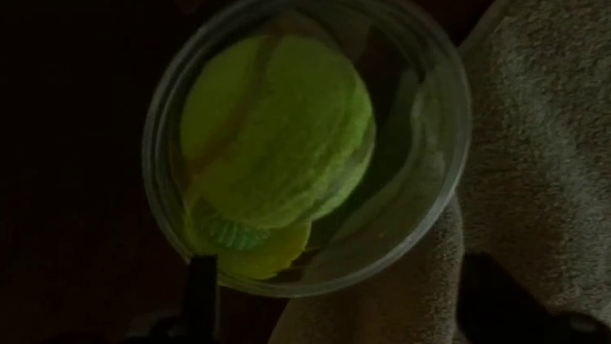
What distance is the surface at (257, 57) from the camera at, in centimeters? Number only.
17.3
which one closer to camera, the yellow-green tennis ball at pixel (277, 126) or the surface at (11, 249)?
yellow-green tennis ball at pixel (277, 126)
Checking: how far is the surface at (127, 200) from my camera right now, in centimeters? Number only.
28.0
